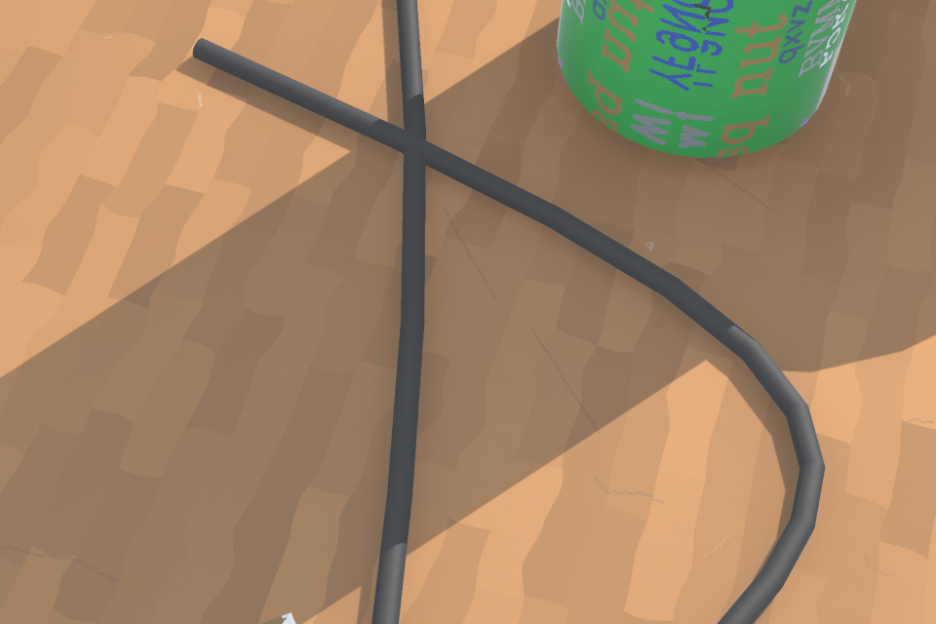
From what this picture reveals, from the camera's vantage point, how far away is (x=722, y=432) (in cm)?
34.1

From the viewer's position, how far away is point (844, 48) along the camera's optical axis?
1.324 feet

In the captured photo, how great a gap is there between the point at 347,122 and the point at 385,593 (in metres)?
0.117

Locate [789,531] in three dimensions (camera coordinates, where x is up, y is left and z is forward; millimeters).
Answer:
(-43, -62, 324)

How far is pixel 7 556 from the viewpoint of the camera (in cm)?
31.8

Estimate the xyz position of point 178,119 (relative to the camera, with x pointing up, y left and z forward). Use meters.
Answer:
(0.044, 0.066, 0.381)

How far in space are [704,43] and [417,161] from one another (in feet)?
0.227

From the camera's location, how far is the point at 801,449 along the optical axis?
1.099ft

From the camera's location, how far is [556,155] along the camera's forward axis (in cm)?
38.0

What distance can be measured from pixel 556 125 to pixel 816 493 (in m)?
0.108

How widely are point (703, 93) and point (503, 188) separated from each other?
4.8 cm

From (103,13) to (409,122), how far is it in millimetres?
82

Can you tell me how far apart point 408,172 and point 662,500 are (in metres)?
0.094

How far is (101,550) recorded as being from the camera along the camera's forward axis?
32.0cm

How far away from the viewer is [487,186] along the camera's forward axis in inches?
14.53

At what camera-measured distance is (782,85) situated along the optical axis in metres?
0.359

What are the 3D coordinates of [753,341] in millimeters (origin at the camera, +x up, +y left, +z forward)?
(-6, -60, 348)

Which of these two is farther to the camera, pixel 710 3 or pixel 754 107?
pixel 754 107

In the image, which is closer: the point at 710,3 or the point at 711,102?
the point at 710,3

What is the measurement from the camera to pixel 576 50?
373 millimetres
